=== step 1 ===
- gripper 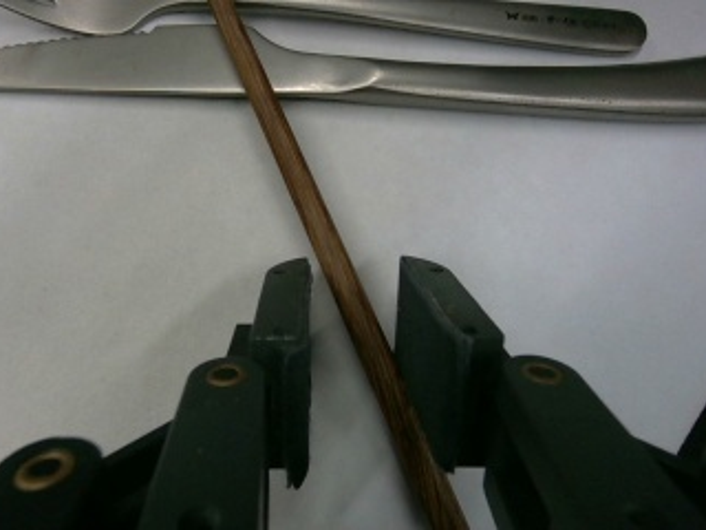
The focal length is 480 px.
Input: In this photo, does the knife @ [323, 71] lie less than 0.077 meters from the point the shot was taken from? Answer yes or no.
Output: no
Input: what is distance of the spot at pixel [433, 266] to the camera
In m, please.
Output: around 0.092 meters
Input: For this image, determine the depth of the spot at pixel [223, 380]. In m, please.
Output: around 0.066 meters
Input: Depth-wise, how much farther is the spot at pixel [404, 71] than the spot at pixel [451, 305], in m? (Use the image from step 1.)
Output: around 0.044 meters
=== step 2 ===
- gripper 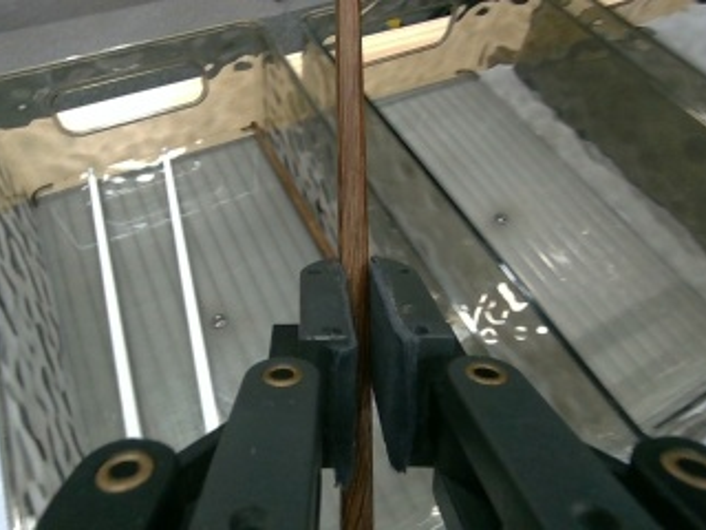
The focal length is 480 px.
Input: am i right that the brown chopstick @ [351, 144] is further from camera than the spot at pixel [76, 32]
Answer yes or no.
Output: no
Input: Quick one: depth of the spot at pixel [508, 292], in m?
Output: around 0.190 meters
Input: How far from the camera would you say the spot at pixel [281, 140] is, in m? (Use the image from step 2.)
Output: around 0.288 meters
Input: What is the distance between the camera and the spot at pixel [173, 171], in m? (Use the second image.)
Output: around 0.291 meters
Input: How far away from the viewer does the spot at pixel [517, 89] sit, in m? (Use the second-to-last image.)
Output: around 0.125 meters
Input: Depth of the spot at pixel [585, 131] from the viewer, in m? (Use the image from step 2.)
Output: around 0.333 meters
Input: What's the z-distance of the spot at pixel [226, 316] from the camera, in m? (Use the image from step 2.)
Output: around 0.244 meters
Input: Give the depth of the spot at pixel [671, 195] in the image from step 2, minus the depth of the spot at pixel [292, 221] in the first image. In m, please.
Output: 0.181 meters
